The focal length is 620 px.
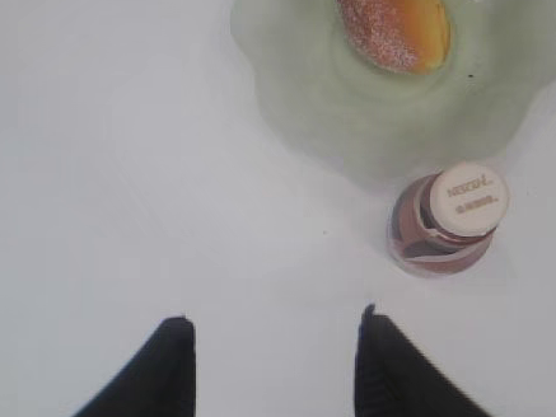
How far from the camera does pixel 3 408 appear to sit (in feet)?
1.490

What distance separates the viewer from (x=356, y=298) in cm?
43.4

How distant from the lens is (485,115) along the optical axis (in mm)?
416

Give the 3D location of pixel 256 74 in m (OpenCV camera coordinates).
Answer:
(-0.014, -0.089, 0.413)

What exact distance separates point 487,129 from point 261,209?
16.2 centimetres

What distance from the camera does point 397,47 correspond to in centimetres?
40.9

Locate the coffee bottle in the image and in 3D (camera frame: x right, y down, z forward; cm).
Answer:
[448, 220], at (7.4, 0.5, 27.6)

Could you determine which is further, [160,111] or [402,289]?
[160,111]

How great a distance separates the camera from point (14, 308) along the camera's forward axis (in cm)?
46.4

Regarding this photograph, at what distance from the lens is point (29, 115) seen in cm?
48.6

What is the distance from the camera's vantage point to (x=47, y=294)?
463mm

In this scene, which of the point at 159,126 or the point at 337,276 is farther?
the point at 159,126

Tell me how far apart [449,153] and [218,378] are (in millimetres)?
219

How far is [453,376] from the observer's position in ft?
1.377

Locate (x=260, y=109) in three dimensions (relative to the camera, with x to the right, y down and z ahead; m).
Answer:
(-0.013, -0.073, 0.463)

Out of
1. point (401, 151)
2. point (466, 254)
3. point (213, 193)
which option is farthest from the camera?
point (213, 193)

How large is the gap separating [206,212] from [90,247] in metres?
0.091

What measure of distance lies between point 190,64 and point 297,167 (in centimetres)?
11.6
